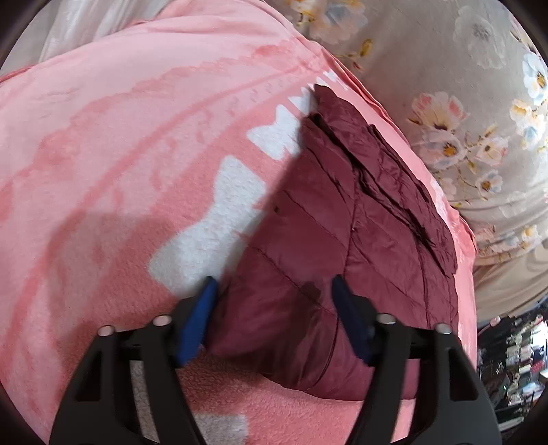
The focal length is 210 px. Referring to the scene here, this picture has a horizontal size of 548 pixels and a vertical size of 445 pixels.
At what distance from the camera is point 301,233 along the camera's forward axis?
147mm

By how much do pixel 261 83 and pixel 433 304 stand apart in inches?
17.08

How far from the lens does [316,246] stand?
149 millimetres

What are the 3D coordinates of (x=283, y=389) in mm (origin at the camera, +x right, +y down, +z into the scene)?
(6, 109, 104)

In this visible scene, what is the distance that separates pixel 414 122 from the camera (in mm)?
543

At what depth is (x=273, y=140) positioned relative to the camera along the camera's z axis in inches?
8.48

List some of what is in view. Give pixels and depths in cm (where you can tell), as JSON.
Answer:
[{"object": "grey floral sheet", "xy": [462, 120]}, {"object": "quilted maroon jacket", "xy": [343, 223], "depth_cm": 18.5}, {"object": "pink blanket", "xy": [120, 154], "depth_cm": 11.5}]

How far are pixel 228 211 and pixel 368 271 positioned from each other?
5.19 inches

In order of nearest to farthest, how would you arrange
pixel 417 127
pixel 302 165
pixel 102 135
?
pixel 102 135
pixel 302 165
pixel 417 127

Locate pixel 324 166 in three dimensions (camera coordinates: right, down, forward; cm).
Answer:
(5.3, -5.7, 21.0)

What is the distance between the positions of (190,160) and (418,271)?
0.31 metres

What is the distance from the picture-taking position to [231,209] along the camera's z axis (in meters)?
0.15

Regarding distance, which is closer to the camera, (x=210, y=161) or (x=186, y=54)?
(x=210, y=161)

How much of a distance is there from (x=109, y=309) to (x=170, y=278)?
41mm

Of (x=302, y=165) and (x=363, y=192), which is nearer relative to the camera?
(x=302, y=165)

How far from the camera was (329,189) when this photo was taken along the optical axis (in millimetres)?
196

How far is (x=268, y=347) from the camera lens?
0.09 metres

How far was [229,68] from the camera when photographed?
0.26 metres
